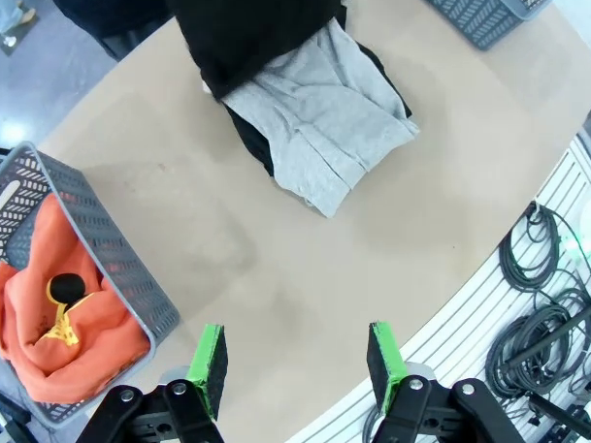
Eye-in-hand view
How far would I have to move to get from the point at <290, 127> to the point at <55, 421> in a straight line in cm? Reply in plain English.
distance from the point at <290, 127> to the point at <55, 421> is roughly 47.8 centimetres
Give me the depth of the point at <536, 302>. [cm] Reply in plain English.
In camera coordinates, the point at <536, 302> has a depth of 60.7 centimetres.
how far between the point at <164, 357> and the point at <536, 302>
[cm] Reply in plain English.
The point at <536, 302> lies at a distance from the point at <164, 357> of about 71.5 centimetres.
